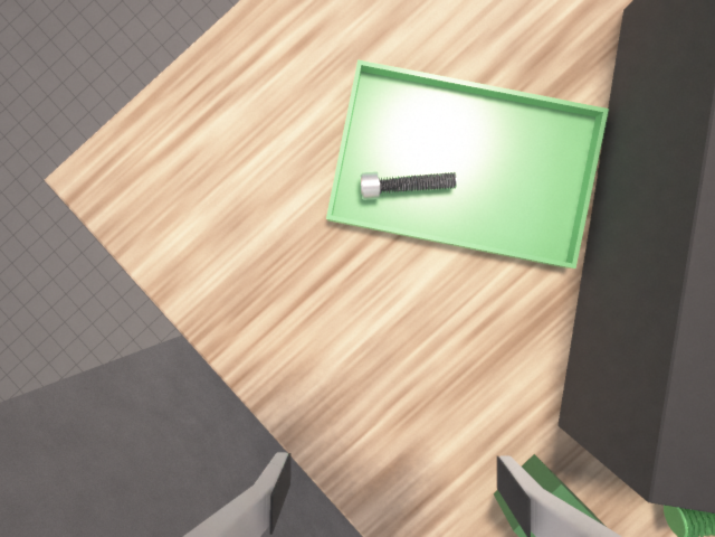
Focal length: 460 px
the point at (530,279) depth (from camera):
270 mm
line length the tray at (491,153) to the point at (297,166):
115 mm
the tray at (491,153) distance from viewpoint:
268 mm
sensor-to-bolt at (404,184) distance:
257 mm
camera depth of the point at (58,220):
1191 mm
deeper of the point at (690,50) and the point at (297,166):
The point at (297,166)
